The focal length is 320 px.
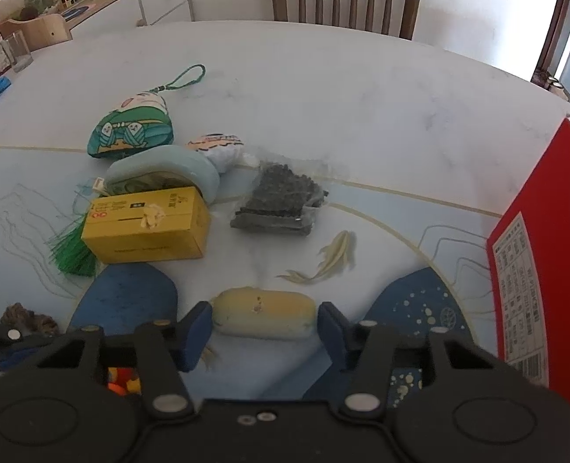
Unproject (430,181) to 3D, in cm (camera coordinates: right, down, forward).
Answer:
(10.9, -3.7, 22.5)

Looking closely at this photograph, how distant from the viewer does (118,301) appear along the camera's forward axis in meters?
0.175

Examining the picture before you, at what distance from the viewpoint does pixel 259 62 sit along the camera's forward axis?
1.072 feet

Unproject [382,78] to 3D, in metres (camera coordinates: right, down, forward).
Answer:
(0.105, -0.161, 0.308)

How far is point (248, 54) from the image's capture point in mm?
340

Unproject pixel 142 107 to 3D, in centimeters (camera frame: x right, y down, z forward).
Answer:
(-10.7, -9.4, 21.8)

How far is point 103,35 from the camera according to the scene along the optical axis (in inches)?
17.55

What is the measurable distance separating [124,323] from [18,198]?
187 millimetres

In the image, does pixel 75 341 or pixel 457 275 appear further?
pixel 457 275

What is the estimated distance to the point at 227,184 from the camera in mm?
224

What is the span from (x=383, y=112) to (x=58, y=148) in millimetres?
318

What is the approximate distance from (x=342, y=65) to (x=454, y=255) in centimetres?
24.0

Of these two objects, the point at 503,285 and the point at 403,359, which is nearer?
the point at 403,359

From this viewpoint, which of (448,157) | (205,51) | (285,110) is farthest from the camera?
(205,51)

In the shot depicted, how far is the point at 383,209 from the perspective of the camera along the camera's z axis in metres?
0.211

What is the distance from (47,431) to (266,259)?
158 mm

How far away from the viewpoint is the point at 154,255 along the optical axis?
0.183 meters

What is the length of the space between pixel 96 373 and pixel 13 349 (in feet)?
0.298

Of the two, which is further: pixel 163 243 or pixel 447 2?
pixel 447 2

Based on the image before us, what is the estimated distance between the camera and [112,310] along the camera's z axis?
0.171 meters

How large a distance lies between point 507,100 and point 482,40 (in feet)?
2.779

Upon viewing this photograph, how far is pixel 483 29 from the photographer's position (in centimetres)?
79.8

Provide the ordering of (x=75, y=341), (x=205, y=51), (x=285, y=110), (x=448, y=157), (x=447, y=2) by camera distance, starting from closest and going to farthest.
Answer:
(x=75, y=341) < (x=448, y=157) < (x=285, y=110) < (x=205, y=51) < (x=447, y=2)
